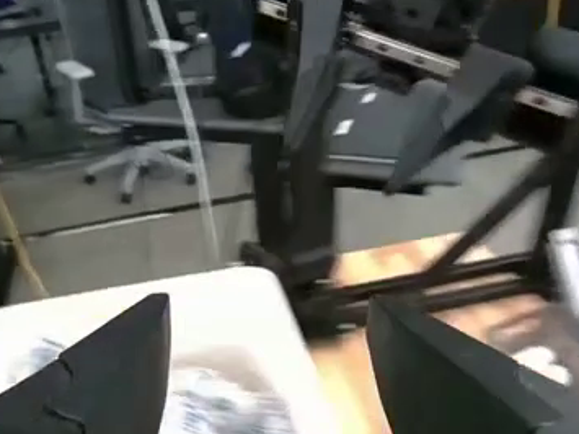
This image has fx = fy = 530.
- Of the two, the surface at (366, 372) and the surface at (408, 5), which one is farther back?
= surface at (366, 372)
- Could you tell me how far apart the surface at (390, 286) and the surface at (387, 371) really are? In inches, please. Number only.
= 27.2
- In this picture, how far from the camera is the surface at (387, 371)? In inches, please. Number only.
= 3.9
- Report the depth value at the surface at (566, 402). In inches, please. Number only.
= 2.7
- How far from the camera would you say the surface at (144, 380) is? In inches, please. Number only.
= 3.1
- Please report how much more distance separates the camera from the surface at (390, 286) than from the surface at (43, 423). In inches, please. Number only.
= 28.4
- how far apart the surface at (43, 423) and the surface at (366, 372)
In inches, please. Number only.
= 26.0
